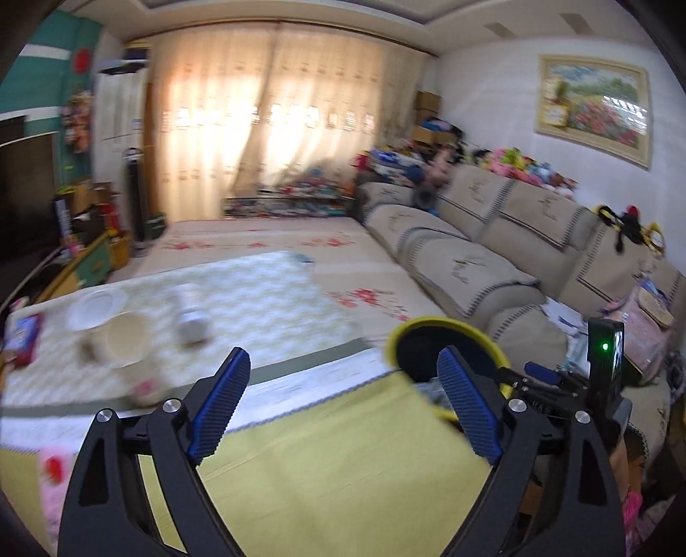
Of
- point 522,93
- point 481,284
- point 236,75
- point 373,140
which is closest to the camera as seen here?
point 481,284

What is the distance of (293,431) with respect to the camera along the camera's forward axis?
0.754 ft

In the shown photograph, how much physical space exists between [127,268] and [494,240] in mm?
2796

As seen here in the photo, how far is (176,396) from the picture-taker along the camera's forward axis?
0.23 metres

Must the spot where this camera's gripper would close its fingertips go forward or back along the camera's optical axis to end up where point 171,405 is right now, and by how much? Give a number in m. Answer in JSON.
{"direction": "back", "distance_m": 0.065}

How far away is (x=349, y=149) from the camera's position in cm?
265.9

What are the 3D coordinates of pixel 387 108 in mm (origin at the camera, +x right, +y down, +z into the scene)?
(528, -1945, 2451)

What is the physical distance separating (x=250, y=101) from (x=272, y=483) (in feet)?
9.50

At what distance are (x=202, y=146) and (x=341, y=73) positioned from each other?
1.63 meters

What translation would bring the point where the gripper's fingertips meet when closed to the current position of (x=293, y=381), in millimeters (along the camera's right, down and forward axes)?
(-54, 79, 155)

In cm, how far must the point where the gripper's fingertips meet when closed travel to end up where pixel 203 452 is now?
8.4

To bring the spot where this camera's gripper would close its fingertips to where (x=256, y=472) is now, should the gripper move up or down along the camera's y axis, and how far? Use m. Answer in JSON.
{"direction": "down", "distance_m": 0.137}

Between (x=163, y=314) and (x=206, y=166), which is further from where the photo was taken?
(x=206, y=166)

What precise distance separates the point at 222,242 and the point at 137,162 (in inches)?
43.41

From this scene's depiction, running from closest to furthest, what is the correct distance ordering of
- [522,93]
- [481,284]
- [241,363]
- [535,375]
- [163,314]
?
[241,363] < [535,375] < [163,314] < [481,284] < [522,93]

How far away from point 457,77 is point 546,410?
10.399 feet

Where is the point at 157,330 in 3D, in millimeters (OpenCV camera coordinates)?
(-262, 69, 308)

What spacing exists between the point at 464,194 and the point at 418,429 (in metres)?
2.09

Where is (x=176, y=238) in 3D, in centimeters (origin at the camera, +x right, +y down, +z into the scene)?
(-134.5, -35.6, 184.0)

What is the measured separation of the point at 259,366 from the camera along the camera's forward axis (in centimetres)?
29.5

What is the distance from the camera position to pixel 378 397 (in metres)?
0.28

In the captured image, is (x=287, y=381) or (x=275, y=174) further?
(x=275, y=174)

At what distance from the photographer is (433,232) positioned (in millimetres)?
1649

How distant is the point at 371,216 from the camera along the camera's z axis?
2.16 metres

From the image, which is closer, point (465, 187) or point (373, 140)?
point (465, 187)

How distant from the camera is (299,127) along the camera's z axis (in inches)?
94.08

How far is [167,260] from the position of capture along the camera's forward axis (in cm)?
153.0
